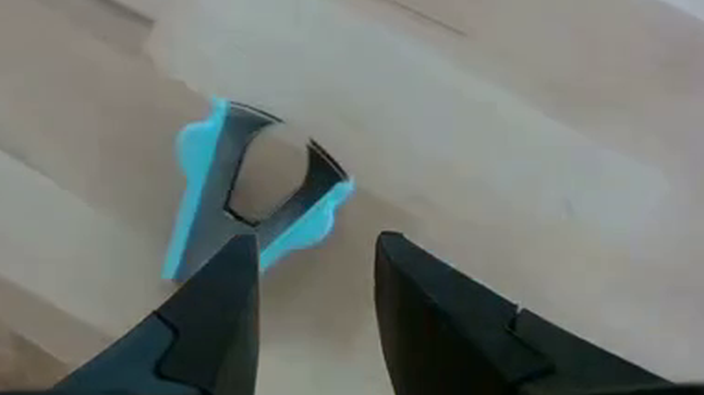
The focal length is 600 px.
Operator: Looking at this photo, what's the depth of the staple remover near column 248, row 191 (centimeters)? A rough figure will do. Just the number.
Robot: 17
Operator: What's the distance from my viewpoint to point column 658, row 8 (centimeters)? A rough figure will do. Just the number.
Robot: 18
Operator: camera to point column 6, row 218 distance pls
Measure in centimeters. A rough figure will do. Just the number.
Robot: 17
